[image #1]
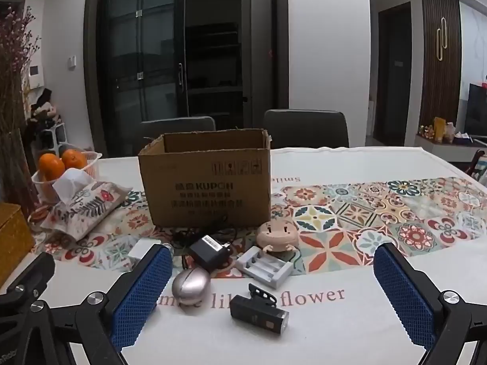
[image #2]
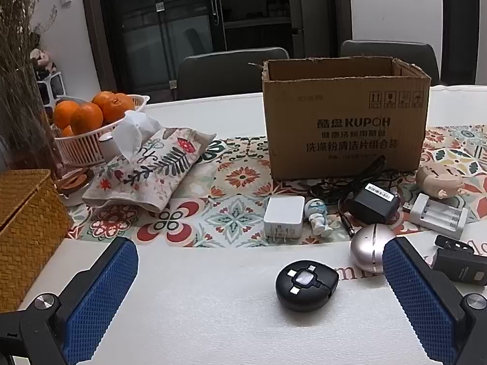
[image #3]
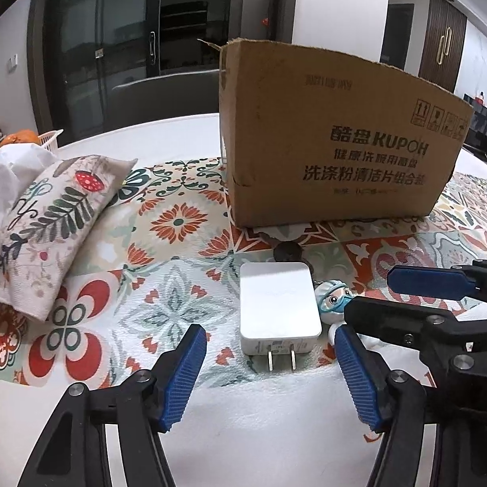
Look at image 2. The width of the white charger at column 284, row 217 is 46 mm.
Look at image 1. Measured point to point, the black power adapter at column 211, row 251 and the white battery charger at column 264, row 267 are 82 mm apart.
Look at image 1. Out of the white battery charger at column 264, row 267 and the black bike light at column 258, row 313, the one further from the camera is the white battery charger.
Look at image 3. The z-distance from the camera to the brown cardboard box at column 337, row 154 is 165 mm.
